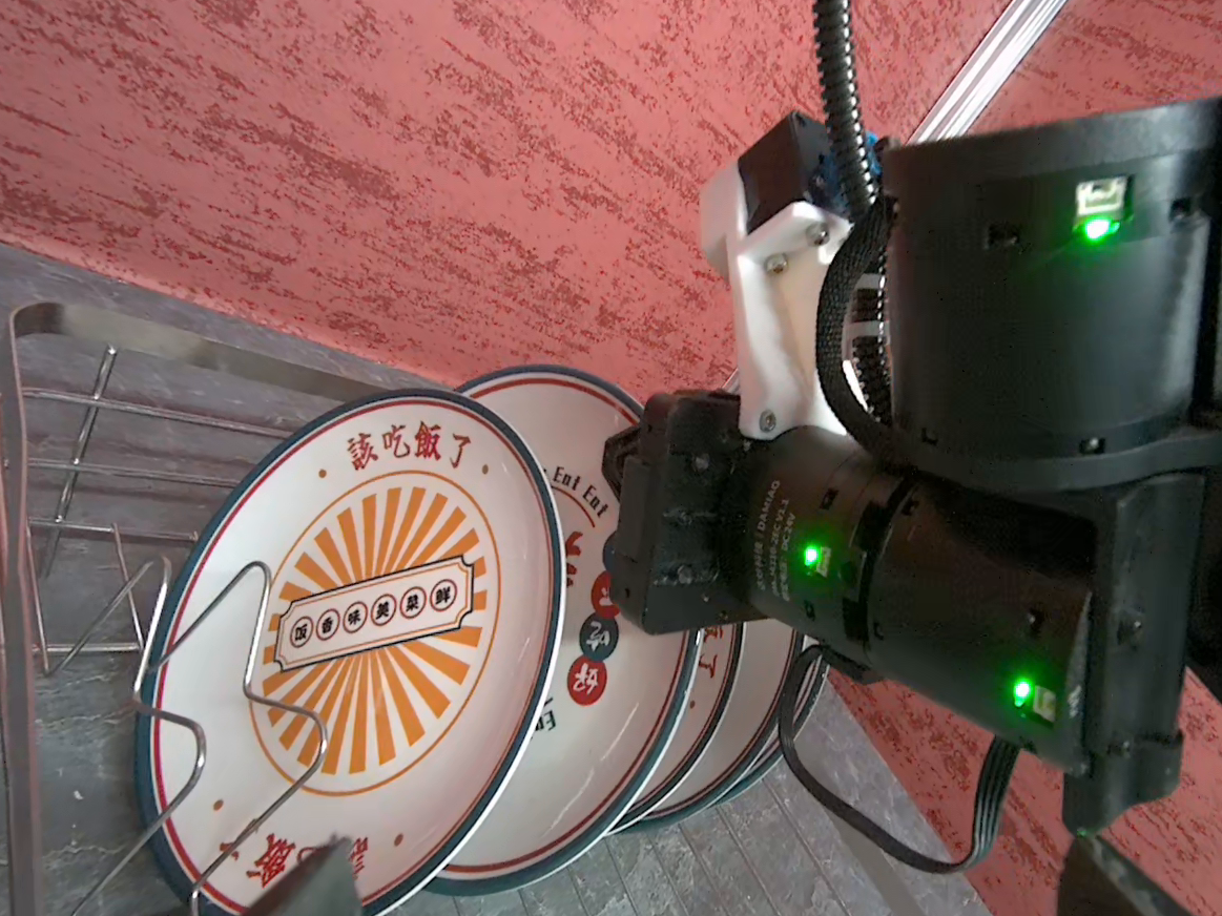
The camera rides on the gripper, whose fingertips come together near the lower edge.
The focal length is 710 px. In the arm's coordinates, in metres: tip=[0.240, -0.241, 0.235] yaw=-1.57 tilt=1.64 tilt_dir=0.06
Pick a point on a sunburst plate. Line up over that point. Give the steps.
Sunburst plate: pixel (364, 633)
Spot straight below the gripper: below the image
Offset right in the image ≈ -0.058 m
Offset up in the image ≈ 0.156 m
Image right, in the arm's axes = (cos(yaw), sin(yaw)) = (cos(-1.57), sin(-1.57)) = (0.001, -1.000)
Image up, in the arm's axes = (-sin(yaw), cos(yaw)) = (1.000, 0.001)
Move = offset right × image right + offset up × image up = -0.058 × (0.001, -1.000) + 0.156 × (1.000, 0.001) = (0.156, 0.058) m
New position = tip + move = (0.240, -0.241) + (0.156, 0.058) = (0.396, -0.183) m
Length of the move = √(0.156² + 0.058²) = 0.166 m
Lined up already (within 0.02 m)? 0.166 ≥ 0.02, so no
